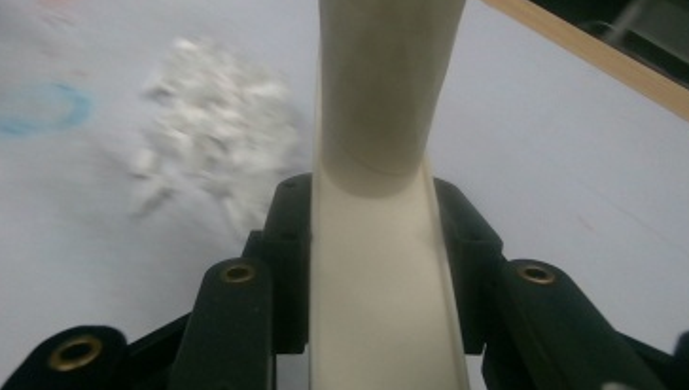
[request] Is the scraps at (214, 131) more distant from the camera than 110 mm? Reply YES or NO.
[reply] YES.
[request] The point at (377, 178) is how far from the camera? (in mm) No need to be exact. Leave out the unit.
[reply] 94
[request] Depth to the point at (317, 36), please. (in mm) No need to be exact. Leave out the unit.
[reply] 337
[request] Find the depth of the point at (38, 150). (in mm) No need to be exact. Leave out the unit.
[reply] 226
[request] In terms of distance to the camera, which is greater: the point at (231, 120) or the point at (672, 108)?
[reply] point at (672, 108)
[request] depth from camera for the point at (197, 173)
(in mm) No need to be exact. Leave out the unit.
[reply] 236
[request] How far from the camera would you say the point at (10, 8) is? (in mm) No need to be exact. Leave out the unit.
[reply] 290
